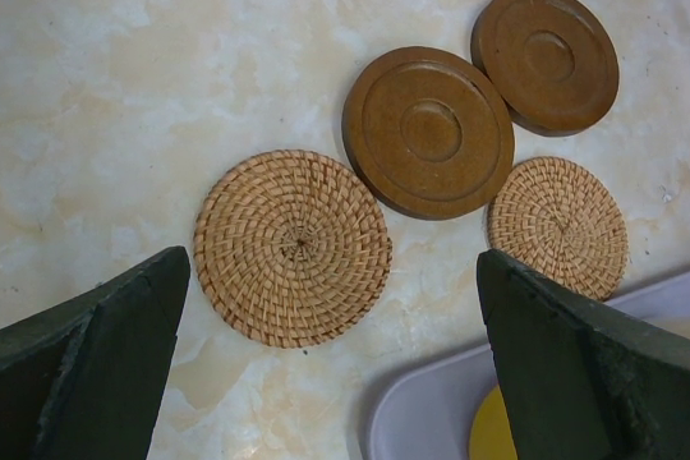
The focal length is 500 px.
Side to side, the width of the woven straw-coloured round coaster near (293,244) is about 10.5 cm.
The dark wooden coaster near (427,123) is roughly 10.9 cm across.
From where the picture was taken, the dark wooden coaster near (427,123) is about 30.5 cm away.
The estimated depth of the woven straw-coloured round coaster near (293,244) from the camera is 27.0 cm.
